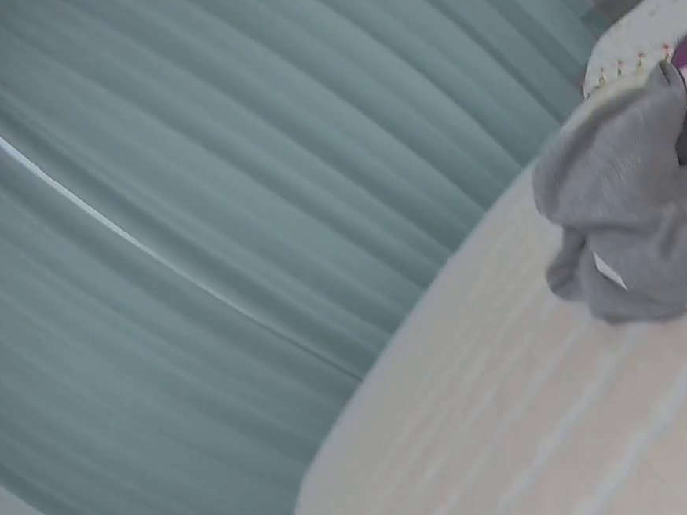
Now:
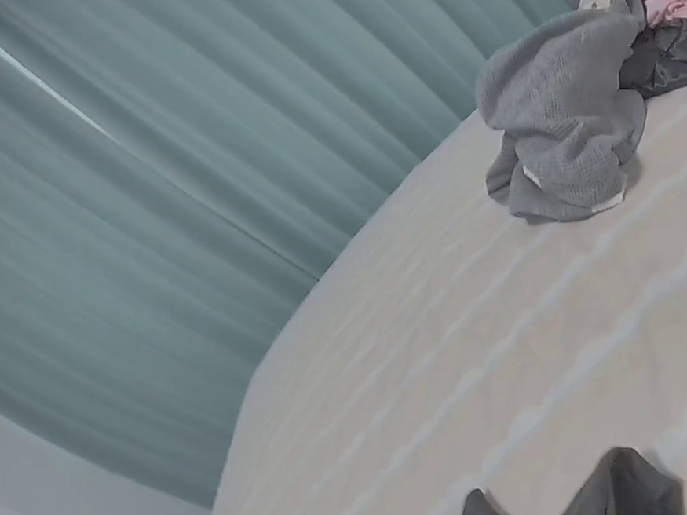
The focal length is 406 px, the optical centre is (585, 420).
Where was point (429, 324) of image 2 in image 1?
[512, 439]
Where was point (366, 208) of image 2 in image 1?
[403, 303]
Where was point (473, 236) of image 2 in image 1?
[542, 337]
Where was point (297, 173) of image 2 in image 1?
[329, 275]
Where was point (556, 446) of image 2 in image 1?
out of view
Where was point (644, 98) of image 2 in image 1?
out of view
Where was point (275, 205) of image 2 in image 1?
[310, 307]
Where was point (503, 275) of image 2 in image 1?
[595, 384]
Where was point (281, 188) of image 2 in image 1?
[315, 291]
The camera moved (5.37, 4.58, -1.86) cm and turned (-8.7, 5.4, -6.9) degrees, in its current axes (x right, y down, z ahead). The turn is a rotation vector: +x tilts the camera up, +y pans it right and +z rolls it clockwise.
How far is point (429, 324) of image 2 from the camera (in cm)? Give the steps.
Same point in image 1: (512, 439)
Lens distortion: too large to triangulate
Depth by eye ≈ 37.8 cm
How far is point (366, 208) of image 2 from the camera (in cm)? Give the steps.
Same point in image 1: (403, 303)
Lens distortion: too large to triangulate
Depth by eye ≈ 125.7 cm
